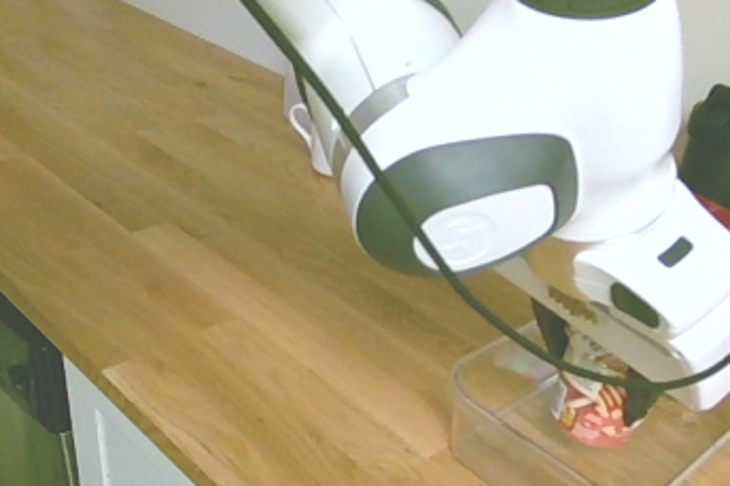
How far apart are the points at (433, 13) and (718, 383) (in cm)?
26.1
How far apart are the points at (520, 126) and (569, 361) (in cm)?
30.0
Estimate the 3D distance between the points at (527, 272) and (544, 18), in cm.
23.1
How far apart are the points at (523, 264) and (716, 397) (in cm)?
15.1
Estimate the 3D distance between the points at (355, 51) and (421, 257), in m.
0.117
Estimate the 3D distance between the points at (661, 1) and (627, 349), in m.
0.222
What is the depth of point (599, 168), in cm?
40.1
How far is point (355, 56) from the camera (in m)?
0.429
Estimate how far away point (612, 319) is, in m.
0.512
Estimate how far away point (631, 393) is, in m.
0.572
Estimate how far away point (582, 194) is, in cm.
41.3
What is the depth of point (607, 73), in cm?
36.2
